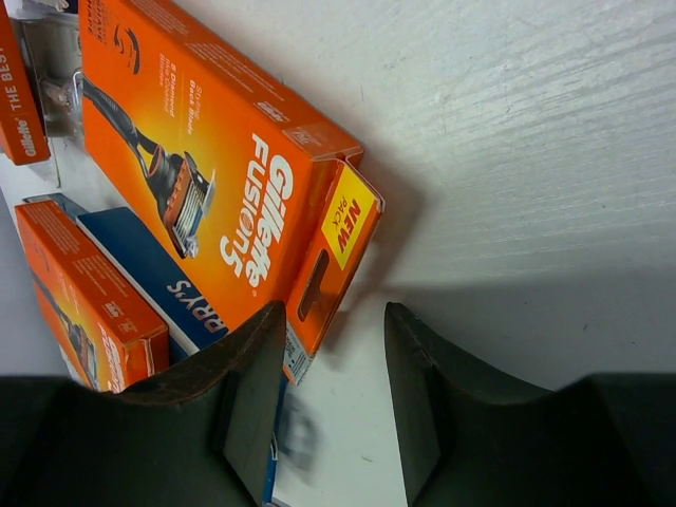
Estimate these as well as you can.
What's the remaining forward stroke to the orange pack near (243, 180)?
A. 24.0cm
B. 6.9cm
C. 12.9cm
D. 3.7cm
D
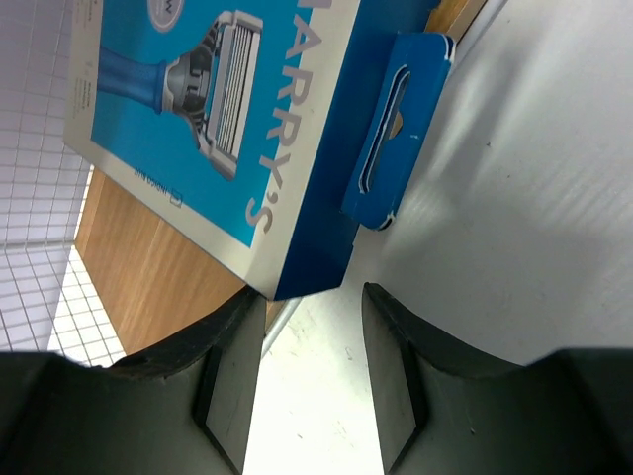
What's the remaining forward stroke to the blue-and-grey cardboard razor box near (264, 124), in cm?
1.7cm
